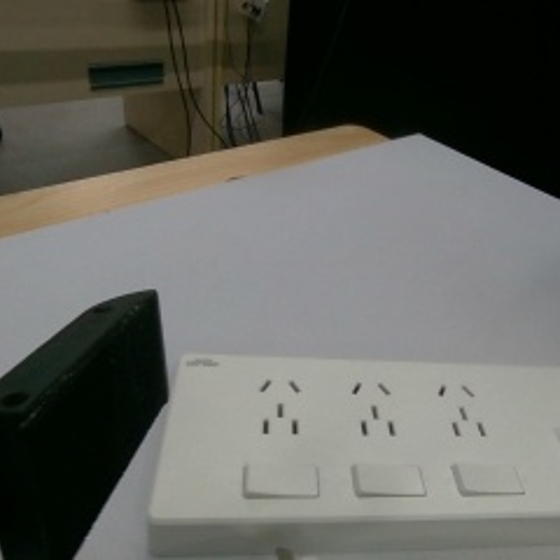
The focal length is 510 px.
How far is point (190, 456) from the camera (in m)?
0.202
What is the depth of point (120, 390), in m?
0.081
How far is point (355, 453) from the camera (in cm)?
21.6
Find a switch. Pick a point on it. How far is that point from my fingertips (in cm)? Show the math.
Where the fingertips would meet: at (379, 313), depth ≈ 11.4 cm
Switch: at (271, 481), depth ≈ 19.8 cm
Forward = object depth − fingertip depth = 19.8 − 11.4 = 8.4 cm
Right of the fingertips ≈ -3.5 cm
Down from the fingertips ≈ 7.2 cm
Straight-line distance = √(forward² + right² + down²) = √(8.4² + (-3.5)² + 7.2²) = 11.6 cm
